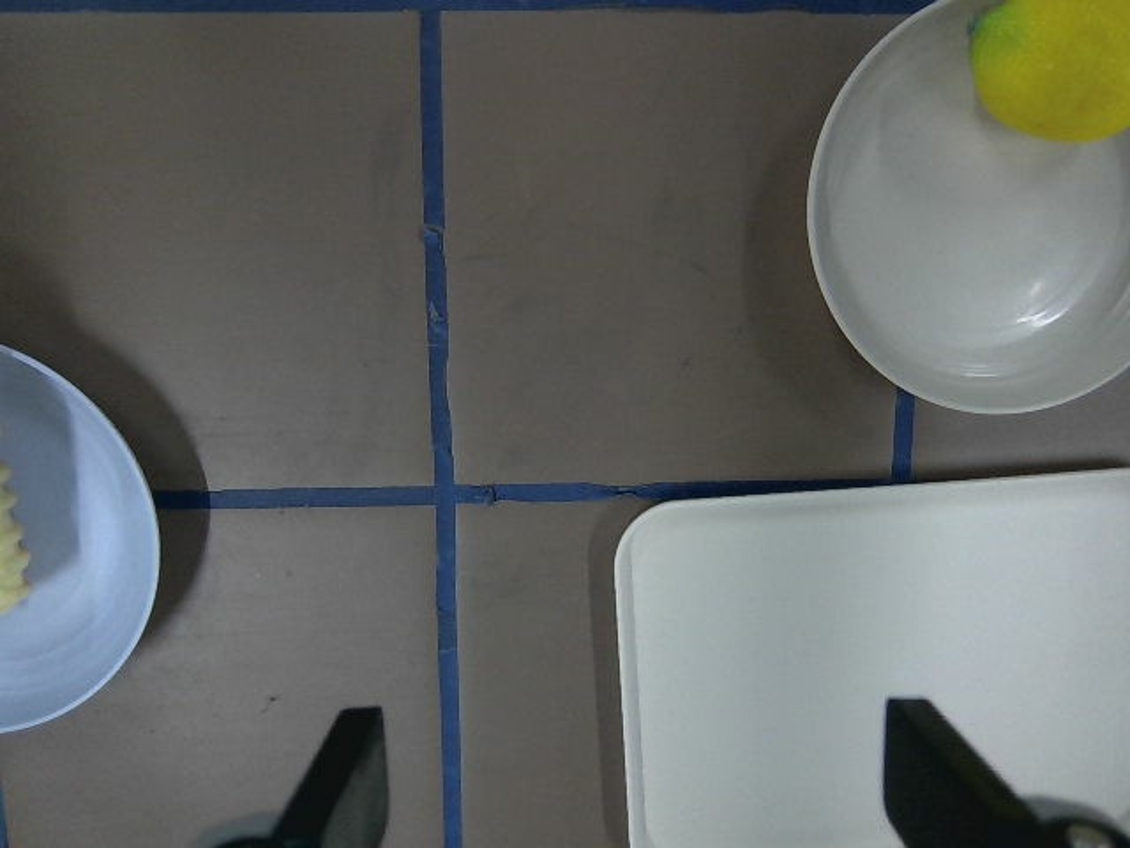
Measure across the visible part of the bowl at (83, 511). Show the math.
True size ≈ 15.6 cm
Edge pixels: (79, 393), (79, 704)
Apparent size = 704 − 393 = 311 px
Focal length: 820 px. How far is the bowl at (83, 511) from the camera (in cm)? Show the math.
Distance from the camera = focal length × true size / apparent size = 820 × 15.6 / 311 = 41.1 cm
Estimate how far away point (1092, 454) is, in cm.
43.4
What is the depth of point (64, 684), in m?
0.41
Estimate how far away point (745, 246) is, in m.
0.41
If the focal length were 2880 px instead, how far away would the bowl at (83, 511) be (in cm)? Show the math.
Distance from the camera = focal length × true size / apparent size = 2880 × 15.6 / 311 = 144.5 cm
